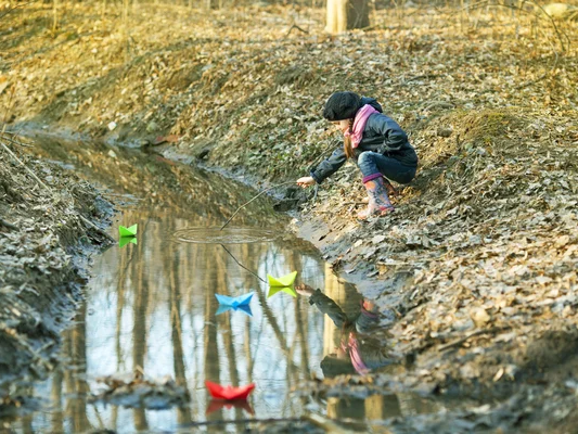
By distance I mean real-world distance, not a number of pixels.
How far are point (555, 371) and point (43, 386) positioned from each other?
3.31 meters

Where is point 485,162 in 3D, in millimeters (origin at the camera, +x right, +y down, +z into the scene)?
(2171, -606, 18434)

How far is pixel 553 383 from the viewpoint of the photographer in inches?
395

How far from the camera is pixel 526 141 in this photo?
19375 millimetres

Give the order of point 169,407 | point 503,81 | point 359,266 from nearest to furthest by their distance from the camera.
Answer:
1. point 169,407
2. point 359,266
3. point 503,81

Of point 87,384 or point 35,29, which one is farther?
point 35,29

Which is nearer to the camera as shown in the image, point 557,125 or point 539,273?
point 539,273

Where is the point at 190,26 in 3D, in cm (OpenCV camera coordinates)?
(-262, -505, 4420)

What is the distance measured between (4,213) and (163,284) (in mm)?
1829

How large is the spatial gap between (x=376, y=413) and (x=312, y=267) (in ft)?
24.9

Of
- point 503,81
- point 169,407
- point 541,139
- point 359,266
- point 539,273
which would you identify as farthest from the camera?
point 503,81

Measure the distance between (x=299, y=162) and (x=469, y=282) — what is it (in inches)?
456

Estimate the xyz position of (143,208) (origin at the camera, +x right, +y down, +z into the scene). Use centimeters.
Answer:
(-208, -12, 2385)

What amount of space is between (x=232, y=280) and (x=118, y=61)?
88.0 feet

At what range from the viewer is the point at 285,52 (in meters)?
34.2

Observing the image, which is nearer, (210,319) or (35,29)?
(210,319)

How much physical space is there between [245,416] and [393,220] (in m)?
7.96

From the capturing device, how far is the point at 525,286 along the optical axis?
12.5 meters

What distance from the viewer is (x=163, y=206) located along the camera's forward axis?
2418 cm

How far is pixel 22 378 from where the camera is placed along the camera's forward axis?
11.0 m

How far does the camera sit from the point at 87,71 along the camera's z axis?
43.1m

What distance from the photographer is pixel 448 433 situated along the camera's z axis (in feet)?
30.1

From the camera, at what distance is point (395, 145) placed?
59.1 ft
